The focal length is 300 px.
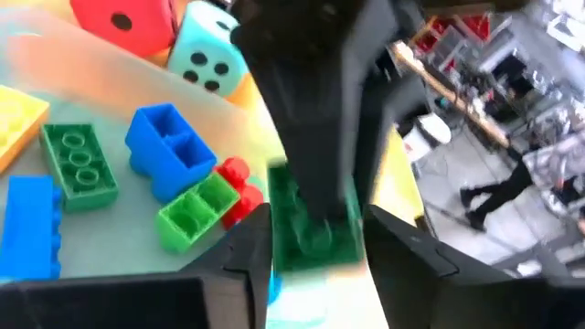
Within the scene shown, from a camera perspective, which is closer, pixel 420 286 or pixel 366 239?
pixel 420 286

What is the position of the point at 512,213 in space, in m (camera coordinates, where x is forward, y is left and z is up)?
(3.900, -2.893, -0.600)

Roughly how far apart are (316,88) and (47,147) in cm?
19.8

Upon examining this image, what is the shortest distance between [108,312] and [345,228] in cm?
7.8

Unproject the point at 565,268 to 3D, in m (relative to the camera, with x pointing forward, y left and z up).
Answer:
(1.995, -1.837, -0.678)

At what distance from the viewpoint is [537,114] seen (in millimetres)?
4008

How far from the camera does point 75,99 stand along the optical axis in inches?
9.75

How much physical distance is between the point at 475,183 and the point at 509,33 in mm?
2211

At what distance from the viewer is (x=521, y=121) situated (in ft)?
13.615

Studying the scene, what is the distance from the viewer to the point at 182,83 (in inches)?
9.88

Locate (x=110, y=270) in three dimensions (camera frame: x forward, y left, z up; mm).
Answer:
(194, 122, -68)

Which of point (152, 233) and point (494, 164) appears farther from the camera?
point (494, 164)

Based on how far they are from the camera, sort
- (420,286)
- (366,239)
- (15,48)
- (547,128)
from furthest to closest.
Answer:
(547,128) > (15,48) > (366,239) > (420,286)

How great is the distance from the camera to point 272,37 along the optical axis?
112 millimetres

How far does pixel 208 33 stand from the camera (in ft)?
0.982

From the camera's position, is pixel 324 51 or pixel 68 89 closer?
pixel 324 51

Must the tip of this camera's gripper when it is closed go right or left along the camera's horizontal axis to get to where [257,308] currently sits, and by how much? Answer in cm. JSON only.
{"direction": "left", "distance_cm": 1.9}

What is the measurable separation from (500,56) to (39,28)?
5.124 meters

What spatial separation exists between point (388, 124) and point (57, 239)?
0.618ft

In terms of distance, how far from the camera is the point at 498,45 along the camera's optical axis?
4.085 m

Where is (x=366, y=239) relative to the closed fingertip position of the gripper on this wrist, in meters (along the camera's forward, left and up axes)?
(-0.010, -0.014, -0.005)

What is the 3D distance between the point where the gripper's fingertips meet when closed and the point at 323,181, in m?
0.015

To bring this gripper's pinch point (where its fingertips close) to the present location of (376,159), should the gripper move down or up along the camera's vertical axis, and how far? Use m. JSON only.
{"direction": "up", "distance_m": 0.022}

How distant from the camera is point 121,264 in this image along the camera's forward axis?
201 millimetres

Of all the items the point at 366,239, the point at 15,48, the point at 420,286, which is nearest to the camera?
the point at 420,286

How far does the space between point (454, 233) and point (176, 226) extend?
2.822 metres

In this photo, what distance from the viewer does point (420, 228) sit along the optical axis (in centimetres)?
48.1
